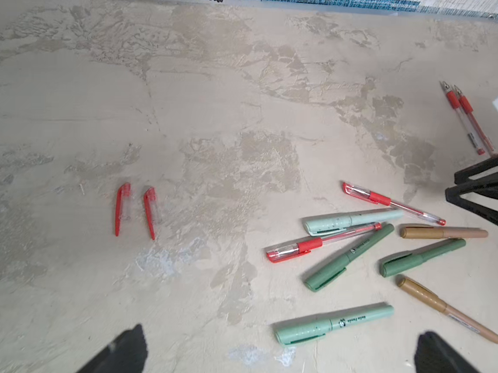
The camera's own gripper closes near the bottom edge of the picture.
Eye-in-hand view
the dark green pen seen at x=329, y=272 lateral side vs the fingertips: Right.
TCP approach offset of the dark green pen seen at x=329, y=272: 183 millimetres.
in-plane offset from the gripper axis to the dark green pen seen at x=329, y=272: 57 millimetres to the right, 140 millimetres down.
